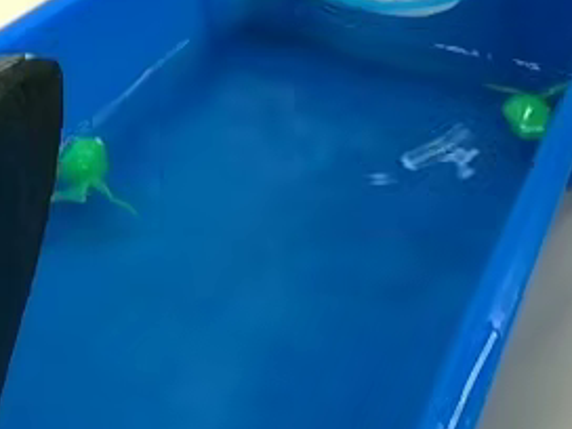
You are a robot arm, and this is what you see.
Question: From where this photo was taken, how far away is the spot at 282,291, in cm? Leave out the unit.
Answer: 28.3

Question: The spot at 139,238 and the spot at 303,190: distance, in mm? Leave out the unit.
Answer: 65

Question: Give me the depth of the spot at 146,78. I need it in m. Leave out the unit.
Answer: 0.372

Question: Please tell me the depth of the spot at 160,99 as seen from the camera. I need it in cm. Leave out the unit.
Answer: 37.0

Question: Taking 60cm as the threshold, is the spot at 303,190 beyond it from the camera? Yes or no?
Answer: No.

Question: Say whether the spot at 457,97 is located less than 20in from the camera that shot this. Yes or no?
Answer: Yes.

